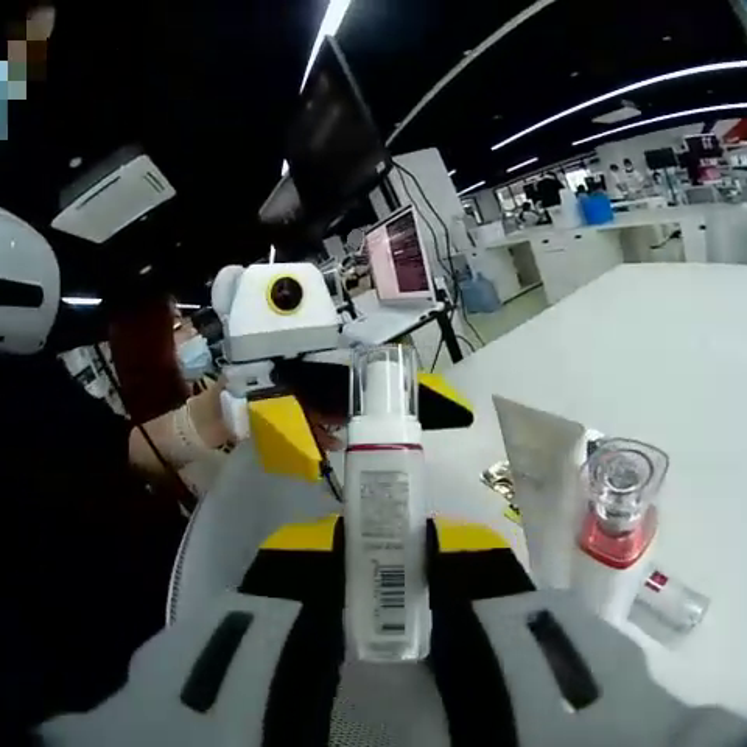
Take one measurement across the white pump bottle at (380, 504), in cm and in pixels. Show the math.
True size ≈ 2.7 cm
Edge pixels: (342, 505), (425, 503)
Apparent size = √((425 − 342)² + (505 − 503)²) = 83 px
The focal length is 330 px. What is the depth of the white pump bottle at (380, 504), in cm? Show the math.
Depth = focal length × true size / apparent size = 330 × 2.7 / 83 = 10.7 cm
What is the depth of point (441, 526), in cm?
10.0
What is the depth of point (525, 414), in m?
0.148
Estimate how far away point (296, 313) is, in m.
0.208
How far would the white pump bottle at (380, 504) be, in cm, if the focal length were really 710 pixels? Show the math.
Depth = focal length × true size / apparent size = 710 × 2.7 / 83 = 23.1 cm
